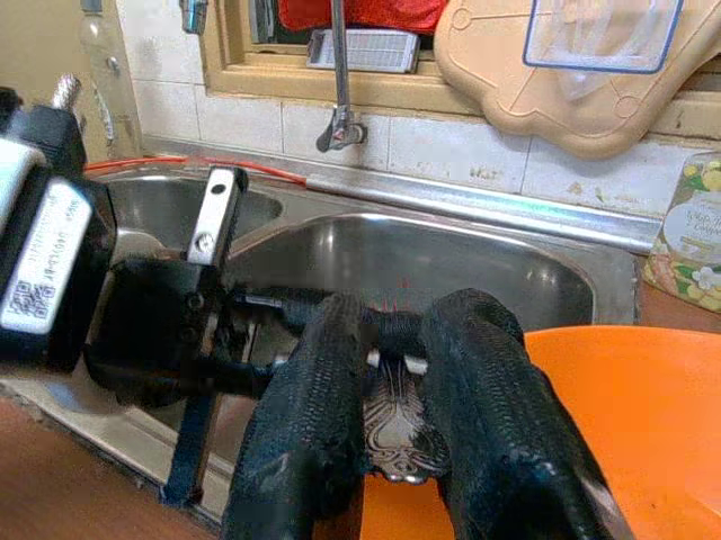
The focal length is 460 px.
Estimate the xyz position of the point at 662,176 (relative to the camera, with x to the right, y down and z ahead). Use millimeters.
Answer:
(326, -97, 483)

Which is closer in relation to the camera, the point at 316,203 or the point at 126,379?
the point at 126,379

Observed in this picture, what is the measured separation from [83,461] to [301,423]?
239mm

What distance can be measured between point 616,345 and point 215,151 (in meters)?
0.72

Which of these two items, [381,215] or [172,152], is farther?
[172,152]

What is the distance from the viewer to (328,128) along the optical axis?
1.902 feet

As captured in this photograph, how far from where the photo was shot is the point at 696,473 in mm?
210

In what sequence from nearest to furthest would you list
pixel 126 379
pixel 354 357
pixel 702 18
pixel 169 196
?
pixel 354 357 < pixel 126 379 < pixel 702 18 < pixel 169 196

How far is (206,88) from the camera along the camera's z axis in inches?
30.20

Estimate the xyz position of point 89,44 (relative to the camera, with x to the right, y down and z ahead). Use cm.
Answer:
(-45.7, -37.4, 75.6)

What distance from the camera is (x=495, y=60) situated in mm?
514

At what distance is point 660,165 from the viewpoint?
0.48m

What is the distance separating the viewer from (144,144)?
0.87 meters

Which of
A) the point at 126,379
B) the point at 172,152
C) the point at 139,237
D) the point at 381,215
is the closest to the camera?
the point at 126,379

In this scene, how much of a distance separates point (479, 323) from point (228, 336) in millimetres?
101

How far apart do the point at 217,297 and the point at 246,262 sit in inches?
14.00

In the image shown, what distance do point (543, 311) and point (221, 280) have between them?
410mm

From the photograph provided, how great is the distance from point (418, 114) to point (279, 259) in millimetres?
269

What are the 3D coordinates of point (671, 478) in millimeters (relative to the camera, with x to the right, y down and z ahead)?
(147, 101, 213)

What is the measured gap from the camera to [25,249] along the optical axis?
94 millimetres

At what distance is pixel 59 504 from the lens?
0.711ft

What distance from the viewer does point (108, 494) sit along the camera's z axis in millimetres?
222

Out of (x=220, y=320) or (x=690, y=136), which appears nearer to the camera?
(x=220, y=320)
